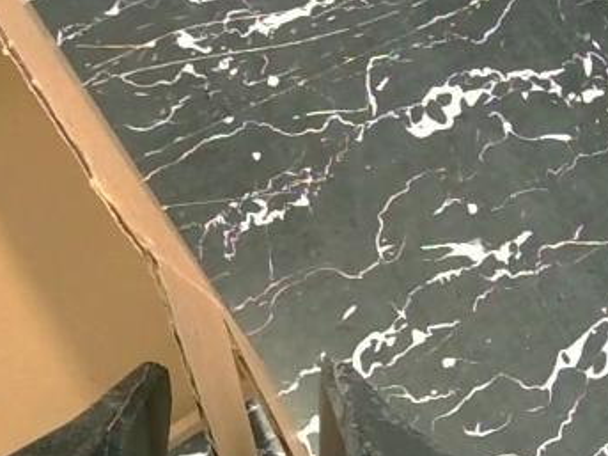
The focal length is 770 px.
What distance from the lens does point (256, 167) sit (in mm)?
436

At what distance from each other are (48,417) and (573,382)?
0.911ft

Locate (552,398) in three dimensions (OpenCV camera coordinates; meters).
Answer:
(0.133, 0.092, 0.412)

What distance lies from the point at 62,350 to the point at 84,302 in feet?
0.089

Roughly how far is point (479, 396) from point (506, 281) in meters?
0.067

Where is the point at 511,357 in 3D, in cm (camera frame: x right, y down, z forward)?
(11.2, 7.1, 41.6)

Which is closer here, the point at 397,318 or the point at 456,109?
the point at 397,318

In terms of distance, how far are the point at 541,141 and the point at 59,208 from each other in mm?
280

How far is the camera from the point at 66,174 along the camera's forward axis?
420 millimetres

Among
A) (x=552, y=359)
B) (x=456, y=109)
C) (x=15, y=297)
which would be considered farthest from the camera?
(x=456, y=109)

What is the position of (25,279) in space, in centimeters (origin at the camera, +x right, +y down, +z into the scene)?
(-14.6, 2.7, 39.8)

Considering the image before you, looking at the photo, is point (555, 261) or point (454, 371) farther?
point (555, 261)

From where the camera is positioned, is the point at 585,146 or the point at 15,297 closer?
the point at 15,297

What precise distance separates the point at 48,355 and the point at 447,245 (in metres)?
0.223

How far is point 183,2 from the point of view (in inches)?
18.33

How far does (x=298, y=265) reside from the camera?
41.9 cm

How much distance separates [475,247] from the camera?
1.430 feet

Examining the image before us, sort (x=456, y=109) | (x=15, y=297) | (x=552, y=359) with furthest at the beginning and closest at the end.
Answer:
(x=456, y=109) → (x=552, y=359) → (x=15, y=297)

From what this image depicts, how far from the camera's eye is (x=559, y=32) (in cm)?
49.1

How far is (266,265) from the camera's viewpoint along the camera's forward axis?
1.368 ft

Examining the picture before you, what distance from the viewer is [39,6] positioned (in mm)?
453

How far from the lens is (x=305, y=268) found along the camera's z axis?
0.419 m

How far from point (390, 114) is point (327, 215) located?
0.075m
